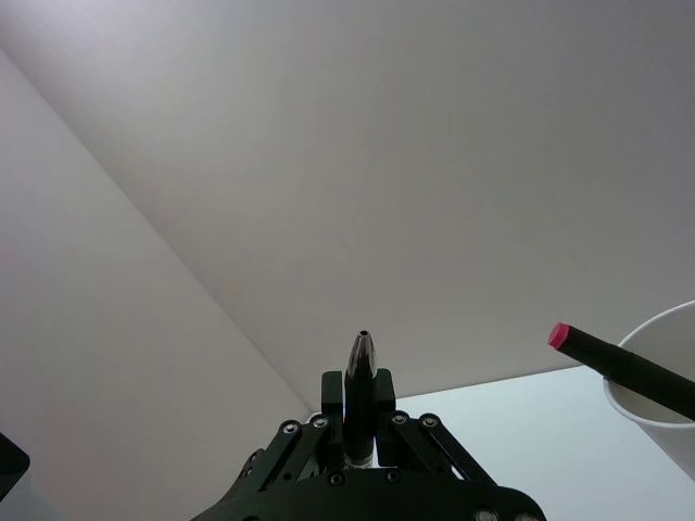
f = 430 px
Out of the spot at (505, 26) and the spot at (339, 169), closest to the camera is the spot at (505, 26).
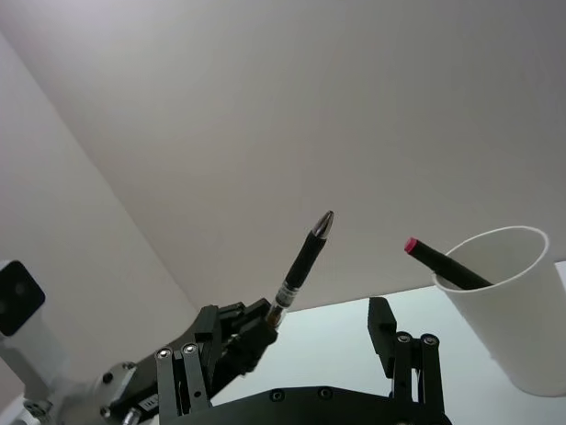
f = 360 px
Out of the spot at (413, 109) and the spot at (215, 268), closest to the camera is the spot at (413, 109).
